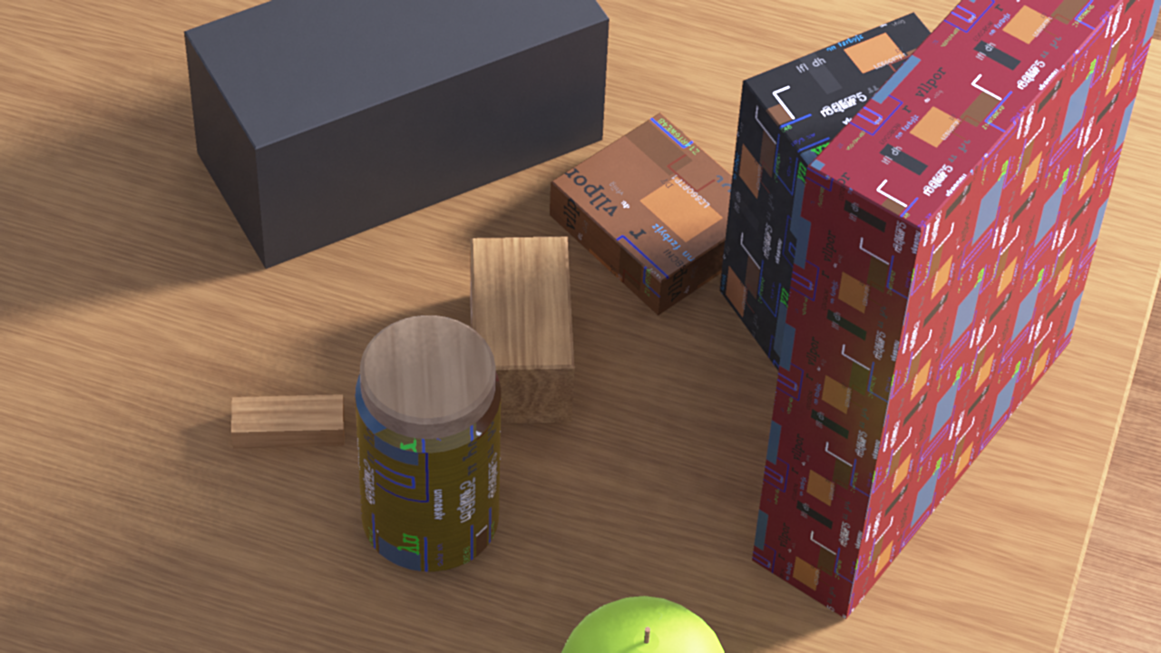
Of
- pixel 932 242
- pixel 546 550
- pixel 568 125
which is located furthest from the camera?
pixel 568 125

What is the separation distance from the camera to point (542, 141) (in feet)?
5.025

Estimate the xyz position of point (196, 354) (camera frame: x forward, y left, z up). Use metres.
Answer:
(1.465, 0.191, -0.014)

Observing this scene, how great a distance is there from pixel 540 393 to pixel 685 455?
0.078 metres

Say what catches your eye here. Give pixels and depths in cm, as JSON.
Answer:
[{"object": "jar", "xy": [428, 443], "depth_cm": 130.6}]

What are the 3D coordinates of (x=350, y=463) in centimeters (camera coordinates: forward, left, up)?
(142.8, 11.1, -6.6)

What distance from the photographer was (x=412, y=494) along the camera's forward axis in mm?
1335

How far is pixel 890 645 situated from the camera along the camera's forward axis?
1375 millimetres

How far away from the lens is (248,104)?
1440 millimetres

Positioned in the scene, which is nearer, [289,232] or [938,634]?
[938,634]

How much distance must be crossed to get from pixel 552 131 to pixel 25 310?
11.18 inches

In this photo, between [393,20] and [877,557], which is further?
[393,20]

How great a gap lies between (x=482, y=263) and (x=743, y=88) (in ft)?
0.535

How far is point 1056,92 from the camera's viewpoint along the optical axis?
1.217 meters

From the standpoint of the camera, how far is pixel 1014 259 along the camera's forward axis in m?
1.302

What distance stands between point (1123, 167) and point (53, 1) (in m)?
0.583

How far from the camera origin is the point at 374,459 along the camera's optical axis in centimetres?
132.9

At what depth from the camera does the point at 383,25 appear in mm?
1474
